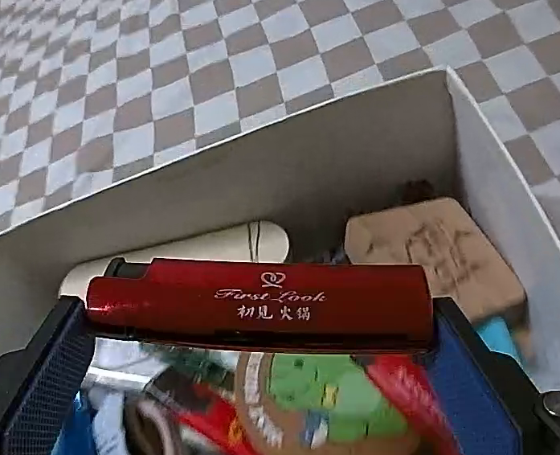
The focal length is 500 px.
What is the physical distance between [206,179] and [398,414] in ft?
0.464

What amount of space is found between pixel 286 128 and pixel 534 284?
12.9 centimetres

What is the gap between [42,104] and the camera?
0.497 m

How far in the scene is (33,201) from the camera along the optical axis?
16.63 inches

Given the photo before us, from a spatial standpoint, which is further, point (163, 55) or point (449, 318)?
point (163, 55)

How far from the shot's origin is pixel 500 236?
0.217m

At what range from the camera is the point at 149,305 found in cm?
10.9

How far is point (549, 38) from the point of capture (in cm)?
32.3

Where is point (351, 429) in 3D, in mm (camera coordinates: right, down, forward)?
(31, 87, 198)

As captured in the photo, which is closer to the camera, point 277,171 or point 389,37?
point 277,171

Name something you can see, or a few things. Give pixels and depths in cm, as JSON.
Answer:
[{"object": "box", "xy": [214, 166], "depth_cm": 23.5}, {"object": "red lighter", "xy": [258, 307], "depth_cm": 10.9}]

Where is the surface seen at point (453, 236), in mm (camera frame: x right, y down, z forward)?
(82, 6, 226)

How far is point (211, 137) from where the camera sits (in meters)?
0.391

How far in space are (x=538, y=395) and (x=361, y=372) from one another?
0.137m

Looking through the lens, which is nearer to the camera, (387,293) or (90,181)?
(387,293)

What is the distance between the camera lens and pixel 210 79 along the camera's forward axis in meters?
0.425

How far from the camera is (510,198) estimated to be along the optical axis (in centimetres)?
18.5

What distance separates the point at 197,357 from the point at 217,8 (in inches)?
14.94
